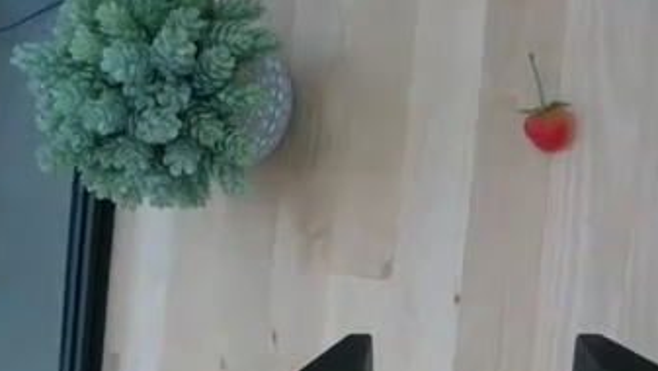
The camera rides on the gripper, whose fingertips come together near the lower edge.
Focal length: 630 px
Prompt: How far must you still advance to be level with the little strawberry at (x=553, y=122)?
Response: 25.9 cm.

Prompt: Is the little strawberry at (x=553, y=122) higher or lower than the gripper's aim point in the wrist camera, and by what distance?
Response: Up 0.7 cm.

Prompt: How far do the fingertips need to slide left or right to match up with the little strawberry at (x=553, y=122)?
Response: Right 6.2 cm.

